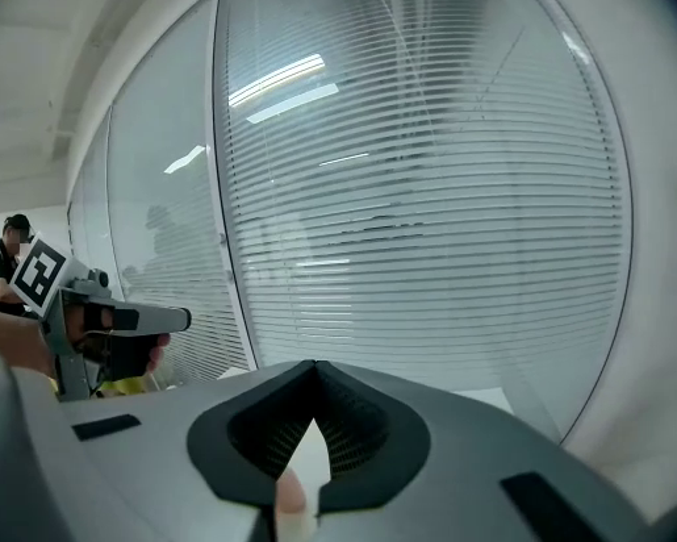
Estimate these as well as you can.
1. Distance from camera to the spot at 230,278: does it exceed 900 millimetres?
no
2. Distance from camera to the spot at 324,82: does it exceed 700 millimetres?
no
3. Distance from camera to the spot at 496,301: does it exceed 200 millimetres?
yes
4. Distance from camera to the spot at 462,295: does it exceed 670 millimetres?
no
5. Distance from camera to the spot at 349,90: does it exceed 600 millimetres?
no
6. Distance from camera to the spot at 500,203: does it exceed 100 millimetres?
yes
